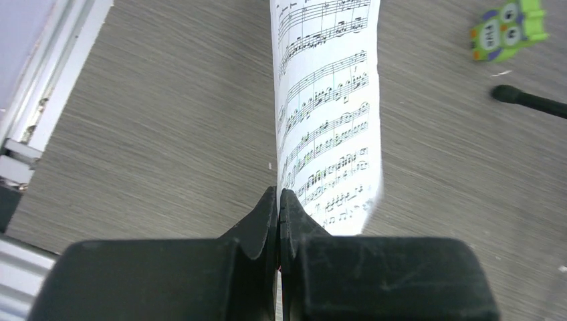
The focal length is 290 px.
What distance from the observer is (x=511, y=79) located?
33.3 cm

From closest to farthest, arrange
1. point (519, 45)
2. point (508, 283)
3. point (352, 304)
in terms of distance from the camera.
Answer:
point (352, 304) → point (519, 45) → point (508, 283)

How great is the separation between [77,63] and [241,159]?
200 mm

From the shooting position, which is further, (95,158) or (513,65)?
(513,65)

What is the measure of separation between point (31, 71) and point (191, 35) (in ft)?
0.57

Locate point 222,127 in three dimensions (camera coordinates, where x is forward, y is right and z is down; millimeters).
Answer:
(307, -64, -37)

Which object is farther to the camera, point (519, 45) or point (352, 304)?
point (519, 45)

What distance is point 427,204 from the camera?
323 mm

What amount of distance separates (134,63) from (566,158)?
19.74 inches

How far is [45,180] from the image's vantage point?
293 millimetres

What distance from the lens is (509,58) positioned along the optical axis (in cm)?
33.3

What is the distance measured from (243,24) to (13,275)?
347 mm

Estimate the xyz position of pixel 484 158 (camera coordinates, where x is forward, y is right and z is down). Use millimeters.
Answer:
(329, 231, -4)

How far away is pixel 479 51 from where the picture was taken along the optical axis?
1.043ft

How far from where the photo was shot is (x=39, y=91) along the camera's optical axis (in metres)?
0.30

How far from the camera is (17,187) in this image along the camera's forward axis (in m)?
0.30

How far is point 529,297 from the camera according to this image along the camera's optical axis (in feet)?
1.09
